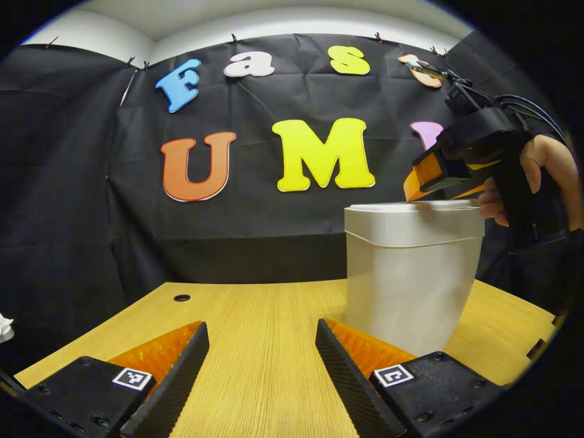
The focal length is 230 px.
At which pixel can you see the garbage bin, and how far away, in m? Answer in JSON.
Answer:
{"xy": [411, 283], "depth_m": 0.246}

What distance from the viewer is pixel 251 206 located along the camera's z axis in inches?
27.57

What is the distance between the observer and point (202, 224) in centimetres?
69.0

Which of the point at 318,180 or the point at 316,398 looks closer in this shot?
the point at 316,398

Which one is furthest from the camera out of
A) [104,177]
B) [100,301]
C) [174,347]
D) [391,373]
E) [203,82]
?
[203,82]

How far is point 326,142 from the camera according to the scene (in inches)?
28.69

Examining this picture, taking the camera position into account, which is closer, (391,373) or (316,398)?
(391,373)

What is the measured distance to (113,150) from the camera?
2.111ft

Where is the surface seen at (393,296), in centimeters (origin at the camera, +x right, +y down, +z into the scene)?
(13.4, 10.9, 24.9)

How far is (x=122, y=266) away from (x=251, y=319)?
2.001 ft

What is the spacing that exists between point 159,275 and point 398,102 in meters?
1.272

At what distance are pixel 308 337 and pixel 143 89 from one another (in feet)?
3.998

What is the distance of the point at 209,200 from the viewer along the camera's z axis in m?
0.698

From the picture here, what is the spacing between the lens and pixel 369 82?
74.9 cm

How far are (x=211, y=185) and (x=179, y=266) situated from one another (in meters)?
0.342

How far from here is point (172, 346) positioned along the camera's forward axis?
3.59 inches

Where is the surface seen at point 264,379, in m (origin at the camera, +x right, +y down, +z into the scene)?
(-0.031, 0.272, 0.248)

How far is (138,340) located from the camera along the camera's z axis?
29.5 centimetres
